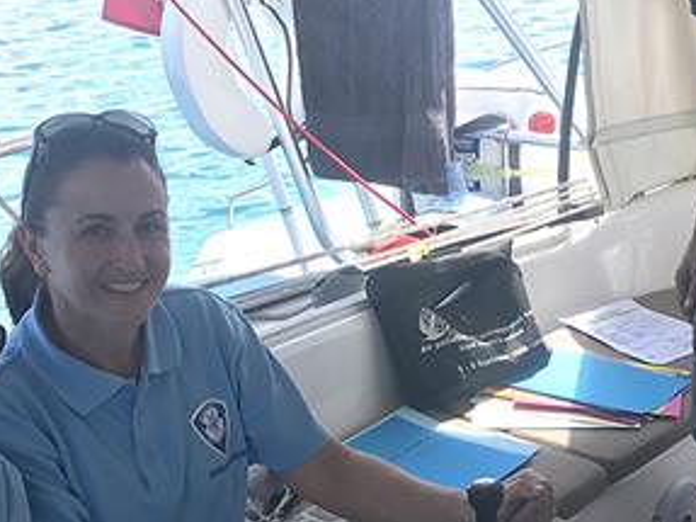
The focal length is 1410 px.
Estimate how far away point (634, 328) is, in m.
3.301
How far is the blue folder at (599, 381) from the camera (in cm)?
300.8
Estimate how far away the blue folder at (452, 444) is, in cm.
272.5
